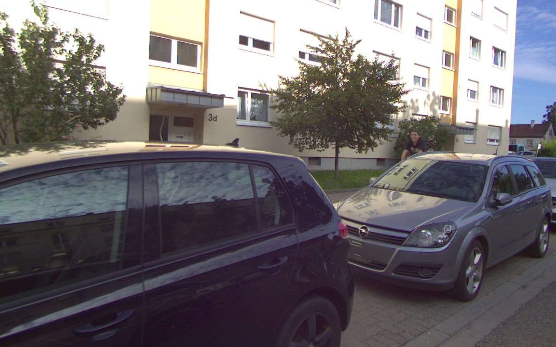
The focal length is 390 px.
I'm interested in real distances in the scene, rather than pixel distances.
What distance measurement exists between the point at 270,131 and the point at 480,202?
11.6 m

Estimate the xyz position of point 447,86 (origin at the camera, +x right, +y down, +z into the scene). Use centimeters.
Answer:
(1067, -526, 2456)

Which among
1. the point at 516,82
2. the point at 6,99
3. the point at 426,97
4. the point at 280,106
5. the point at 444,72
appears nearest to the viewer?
the point at 6,99

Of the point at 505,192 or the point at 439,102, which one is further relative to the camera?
the point at 439,102

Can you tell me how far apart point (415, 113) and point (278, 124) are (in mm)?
12680

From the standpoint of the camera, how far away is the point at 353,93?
11.5 metres

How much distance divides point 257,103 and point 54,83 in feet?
26.3

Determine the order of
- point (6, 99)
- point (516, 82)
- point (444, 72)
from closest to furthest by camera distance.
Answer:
1. point (6, 99)
2. point (444, 72)
3. point (516, 82)

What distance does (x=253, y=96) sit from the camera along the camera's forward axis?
15370 mm

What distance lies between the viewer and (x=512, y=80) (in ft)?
98.6

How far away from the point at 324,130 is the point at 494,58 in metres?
22.1

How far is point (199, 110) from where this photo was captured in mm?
13730

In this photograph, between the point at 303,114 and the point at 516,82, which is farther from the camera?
the point at 516,82

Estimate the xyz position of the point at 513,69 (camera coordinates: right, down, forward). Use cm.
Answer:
(1790, -765, 2993)

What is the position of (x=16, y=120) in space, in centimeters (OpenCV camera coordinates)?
(-597, -116, 852)

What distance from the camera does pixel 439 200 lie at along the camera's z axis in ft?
14.5

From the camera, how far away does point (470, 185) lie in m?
5.47

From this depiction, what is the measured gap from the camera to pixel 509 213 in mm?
4666

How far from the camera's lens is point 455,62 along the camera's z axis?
25.2m

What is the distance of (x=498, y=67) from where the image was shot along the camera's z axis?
2829cm

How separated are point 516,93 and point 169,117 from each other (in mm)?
28344

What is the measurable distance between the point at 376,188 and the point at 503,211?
1.42 metres
